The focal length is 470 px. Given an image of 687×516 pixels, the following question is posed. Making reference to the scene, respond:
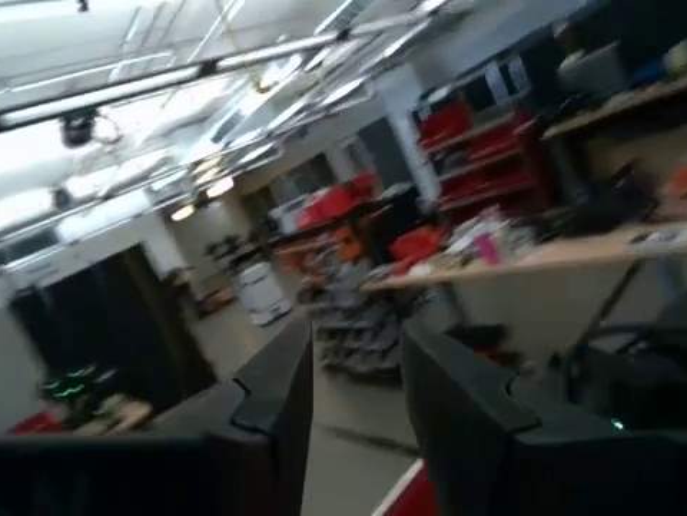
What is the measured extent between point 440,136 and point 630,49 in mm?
1813

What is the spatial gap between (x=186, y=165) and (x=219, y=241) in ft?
3.08

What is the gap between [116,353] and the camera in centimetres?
437.9

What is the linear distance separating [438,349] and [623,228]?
6.999 ft

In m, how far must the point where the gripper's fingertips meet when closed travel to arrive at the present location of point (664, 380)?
0.27

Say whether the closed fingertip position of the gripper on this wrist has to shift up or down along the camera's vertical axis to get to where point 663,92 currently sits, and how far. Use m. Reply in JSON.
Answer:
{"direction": "up", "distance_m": 1.261}

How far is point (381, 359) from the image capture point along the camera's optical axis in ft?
10.51

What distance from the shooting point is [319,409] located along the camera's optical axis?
334.5 cm

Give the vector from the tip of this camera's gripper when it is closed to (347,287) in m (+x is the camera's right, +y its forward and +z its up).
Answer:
(0.016, 2.984, -0.176)

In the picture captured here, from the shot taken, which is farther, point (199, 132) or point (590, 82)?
point (199, 132)

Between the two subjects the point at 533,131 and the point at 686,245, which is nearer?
the point at 686,245

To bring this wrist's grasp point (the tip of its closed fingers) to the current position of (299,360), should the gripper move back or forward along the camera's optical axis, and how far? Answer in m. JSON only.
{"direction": "back", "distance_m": 0.028}

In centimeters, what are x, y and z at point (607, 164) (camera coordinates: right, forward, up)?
(231.4, 418.8, 82.3)

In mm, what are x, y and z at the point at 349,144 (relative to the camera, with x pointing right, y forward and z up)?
(69, 5505, 1344)

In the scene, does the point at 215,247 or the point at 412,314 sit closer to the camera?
the point at 412,314

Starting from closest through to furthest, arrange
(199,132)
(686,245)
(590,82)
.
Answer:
(686,245) < (590,82) < (199,132)

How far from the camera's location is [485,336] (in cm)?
263.4

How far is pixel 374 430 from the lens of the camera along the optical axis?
2805mm

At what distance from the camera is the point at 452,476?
0.08m

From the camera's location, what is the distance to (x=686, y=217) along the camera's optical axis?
1.74m

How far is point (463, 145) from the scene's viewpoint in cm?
492.5

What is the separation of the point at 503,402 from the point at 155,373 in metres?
4.99

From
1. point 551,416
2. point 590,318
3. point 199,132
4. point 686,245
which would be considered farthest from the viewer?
point 199,132

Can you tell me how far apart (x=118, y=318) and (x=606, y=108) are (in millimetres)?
4765

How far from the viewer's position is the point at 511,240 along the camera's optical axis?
7.310ft

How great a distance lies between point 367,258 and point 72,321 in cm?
302.5

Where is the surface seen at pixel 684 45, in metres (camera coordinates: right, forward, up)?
(2.547, 3.600, 1.589)
